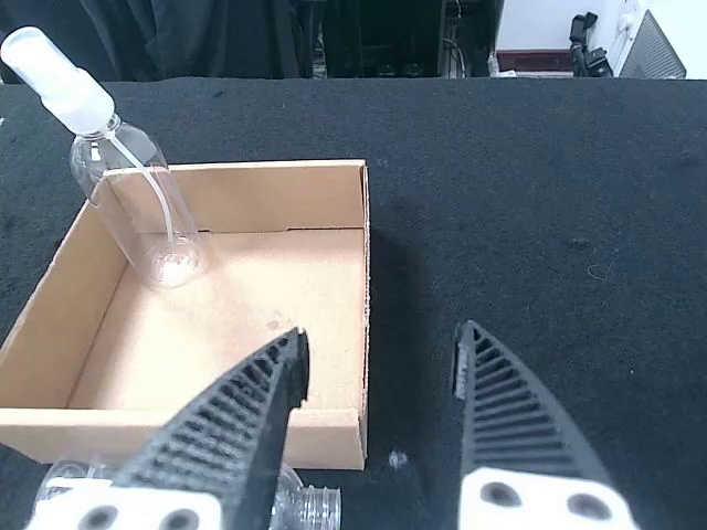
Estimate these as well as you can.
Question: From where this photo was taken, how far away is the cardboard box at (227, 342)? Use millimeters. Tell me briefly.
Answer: The camera sees the cardboard box at (227, 342) at a depth of 252 mm.

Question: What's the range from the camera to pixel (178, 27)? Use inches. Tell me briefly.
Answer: Looking through the camera, pixel (178, 27) is about 23.9 in away.

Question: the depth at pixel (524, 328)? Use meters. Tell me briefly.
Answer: Relative to the camera, pixel (524, 328) sits at a depth of 0.246 m.

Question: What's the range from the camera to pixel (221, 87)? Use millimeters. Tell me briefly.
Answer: The estimated depth of pixel (221, 87) from the camera is 397 mm.

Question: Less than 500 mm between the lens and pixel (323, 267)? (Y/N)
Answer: Y

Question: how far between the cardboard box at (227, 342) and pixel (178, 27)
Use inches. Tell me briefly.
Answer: Going straight from the cardboard box at (227, 342) to pixel (178, 27) covers 19.7 in.

